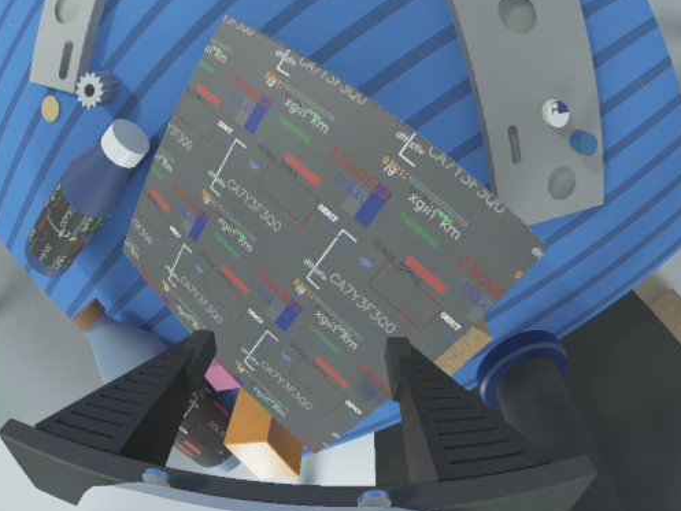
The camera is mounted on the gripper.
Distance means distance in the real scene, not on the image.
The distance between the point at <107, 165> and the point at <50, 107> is 3.8 inches.
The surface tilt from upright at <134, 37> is 90 deg.
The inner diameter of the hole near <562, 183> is 0.9 inches.
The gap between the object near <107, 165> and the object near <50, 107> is 1.9 inches.
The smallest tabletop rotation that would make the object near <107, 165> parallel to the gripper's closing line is 38 deg.
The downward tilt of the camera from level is 61 deg.
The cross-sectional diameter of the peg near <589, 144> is 0.6 inches.
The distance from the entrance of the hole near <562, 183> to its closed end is 0.2 inches.
